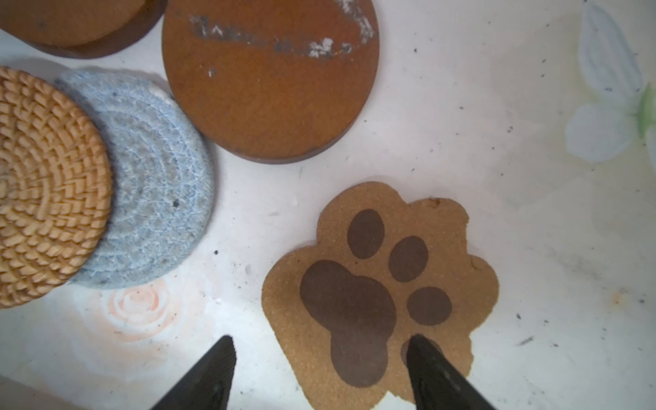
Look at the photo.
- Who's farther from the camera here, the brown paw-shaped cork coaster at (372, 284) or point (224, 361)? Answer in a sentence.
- Of the brown paw-shaped cork coaster at (372, 284) and point (224, 361), the more distant from the viewpoint is the brown paw-shaped cork coaster at (372, 284).
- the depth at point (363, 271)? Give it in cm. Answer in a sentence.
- Point (363, 271) lies at roughly 12.4 cm from the camera.
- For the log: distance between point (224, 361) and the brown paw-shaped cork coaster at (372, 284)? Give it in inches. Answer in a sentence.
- The segment joining point (224, 361) and the brown paw-shaped cork coaster at (372, 284) has a length of 3.0 in.
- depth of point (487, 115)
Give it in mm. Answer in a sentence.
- The estimated depth of point (487, 115) from the camera is 132 mm.
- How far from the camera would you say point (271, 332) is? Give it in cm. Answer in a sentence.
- Point (271, 332) sits 12.8 cm from the camera.
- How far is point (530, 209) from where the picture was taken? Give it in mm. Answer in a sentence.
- The distance between the lens and point (530, 209) is 132 mm.
